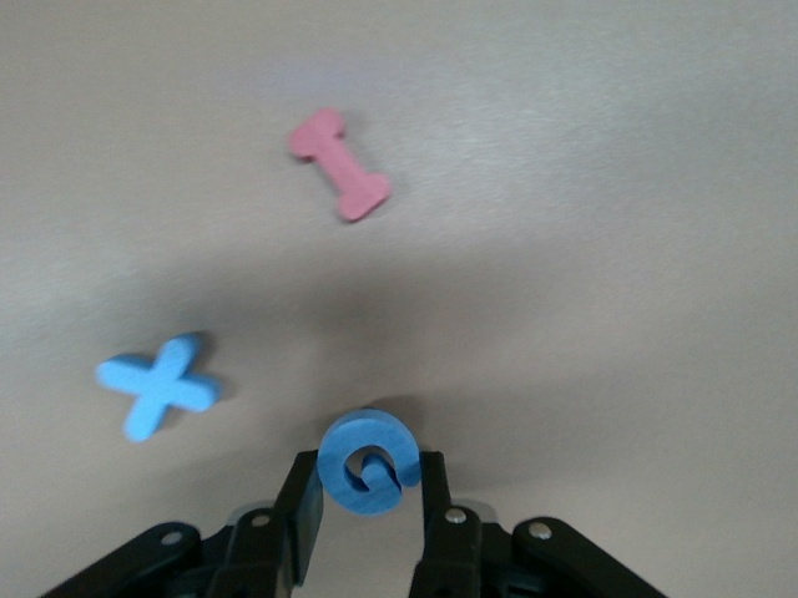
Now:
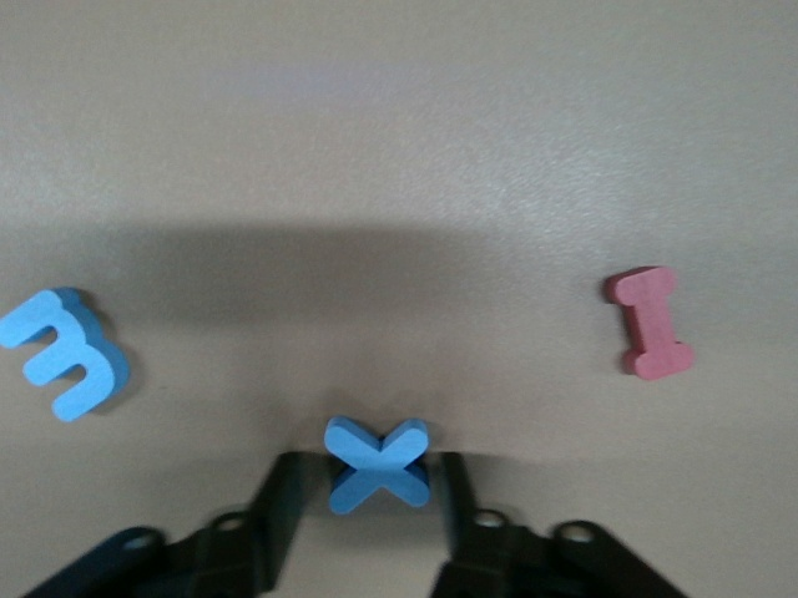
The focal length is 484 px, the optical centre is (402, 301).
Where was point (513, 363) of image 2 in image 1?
[240, 250]
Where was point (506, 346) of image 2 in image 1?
[228, 237]
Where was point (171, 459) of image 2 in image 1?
out of view
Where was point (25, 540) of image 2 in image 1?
out of view
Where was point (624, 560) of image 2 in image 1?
on the gripper
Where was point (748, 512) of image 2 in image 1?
[519, 313]
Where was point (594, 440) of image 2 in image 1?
[345, 296]
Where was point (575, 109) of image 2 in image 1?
out of view
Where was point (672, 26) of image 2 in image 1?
out of view
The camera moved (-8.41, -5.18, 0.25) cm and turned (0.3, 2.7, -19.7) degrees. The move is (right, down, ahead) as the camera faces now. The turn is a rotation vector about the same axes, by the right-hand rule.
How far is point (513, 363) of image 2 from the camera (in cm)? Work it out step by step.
Match in image 1: (240, 250)
Lens distortion: small
Without the rotation = (240, 250) rotated by (-0.3, -2.7, 19.7) degrees = (242, 195)
Disparity in x = 242 − 513 = -271 px
Pixels from centre = 242 − 402 = -160 px
Depth = (focal length × move right − pixels from centre × move ahead) ÷ disparity = (484 × (-8.41) − (-160) × 0.25) ÷ (-271) = (-4070.44 − (-40)) ÷ (-271) = -4030.44 ÷ (-271) = 14.9 cm
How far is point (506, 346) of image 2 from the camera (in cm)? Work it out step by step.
Match in image 1: (228, 237)
Lens distortion: small
Without the rotation = (228, 237) rotated by (-0.3, -2.7, 19.7) degrees = (235, 179)
Disparity in x = 235 − 506 = -271 px
Pixels from centre = 235 − 402 = -167 px
Depth = (focal length × move right − pixels from centre × move ahead) ÷ disparity = (484 × (-8.41) − (-167) × 0.25) ÷ (-271) = (-4070.44 − (-41.75)) ÷ (-271) = -4028.69 ÷ (-271) = 14.9 cm
